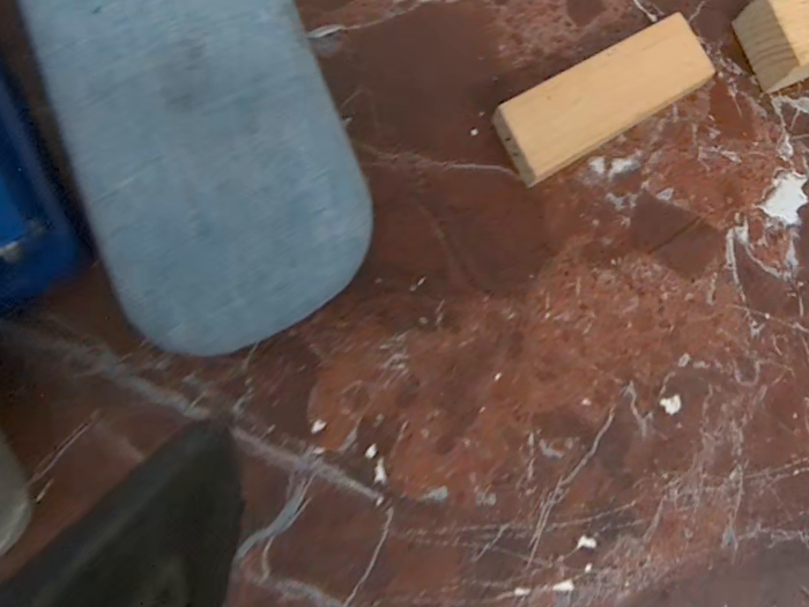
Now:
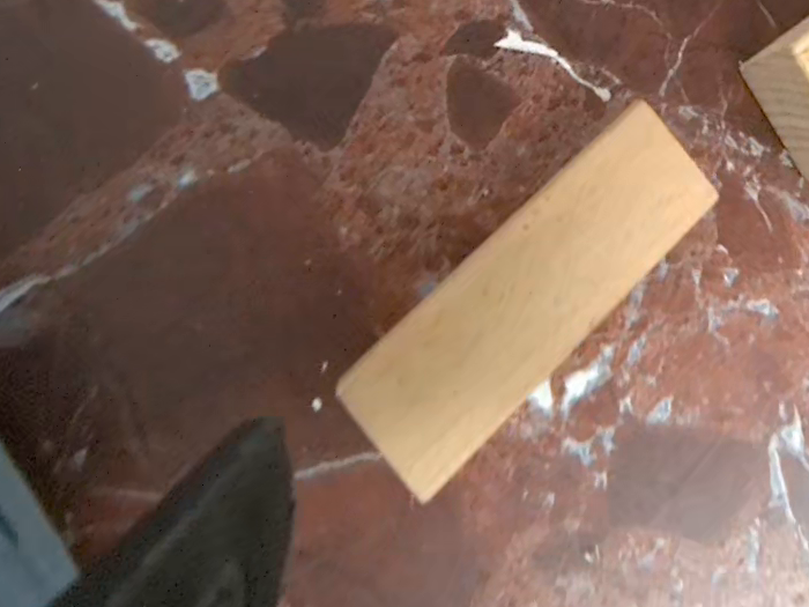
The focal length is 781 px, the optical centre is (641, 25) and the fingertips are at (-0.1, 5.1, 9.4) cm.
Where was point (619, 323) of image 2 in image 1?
[647, 139]
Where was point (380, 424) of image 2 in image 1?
[519, 127]
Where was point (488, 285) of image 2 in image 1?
[586, 76]
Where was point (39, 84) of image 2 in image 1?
out of view
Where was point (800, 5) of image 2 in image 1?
out of view
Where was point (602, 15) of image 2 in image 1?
out of view
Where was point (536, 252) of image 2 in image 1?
[615, 68]
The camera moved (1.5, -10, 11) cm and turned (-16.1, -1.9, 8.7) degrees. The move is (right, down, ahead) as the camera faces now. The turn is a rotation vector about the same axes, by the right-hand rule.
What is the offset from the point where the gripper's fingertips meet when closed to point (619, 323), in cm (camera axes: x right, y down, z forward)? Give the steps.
Match in image 1: (647, 139)
Lens distortion: small
Corrected for the turn = (647, 139) rotated by (16.1, 1.9, -8.7) degrees = (673, -85)
Parallax in y = -85 − 323 = -408 px
Pixels from centre = -85 − 25 = -110 px
Depth = (focal length × move down − pixels from centre × move ahead) / parallax = (781 × (-10) − (-110) × 11) / (-408) = (-7810 − (-1210)) / (-408) = -6600 / (-408) = 16.2 cm
Right of the camera ≈ -0.5 cm
Down from the camera ≈ 5.8 cm
Offset = (right, down, depth) − fingertips = (-0.5, 5.8, 16.2) − (-0.1, 5.1, 9.4) = (-0.4, 0.7, 6.8) cm
Between the fingers? no
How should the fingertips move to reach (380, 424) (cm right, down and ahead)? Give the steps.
Match in image 1: (519, 127)
Lens distortion: small
Corrected for the turn = (519, 127) rotated by (16.1, 1.9, -8.7) degrees = (546, -78)
Parallax in y = -78 − 424 = -502 px
Pixels from centre = -78 − 25 = -103 px
Depth = (focal length × move down − pixels from centre × move ahead) / parallax = (781 × (-10) − (-103) × 11) / (-502) = (-7810 − (-1133)) / (-502) = -6677 / (-502) = 13.3 cm
Right of the camera ≈ -4.5 cm
Down from the camera ≈ 6.4 cm
Offset = (right, down, depth) − fingertips = (-4.5, 6.4, 13.3) − (-0.1, 5.1, 9.4) = (-4.4, 1.3, 3.9) cm
Between the fingers? no
